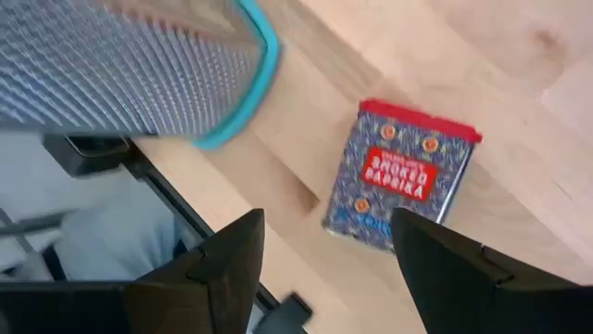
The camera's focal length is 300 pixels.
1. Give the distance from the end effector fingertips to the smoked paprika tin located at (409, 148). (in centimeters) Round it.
approx 7 cm
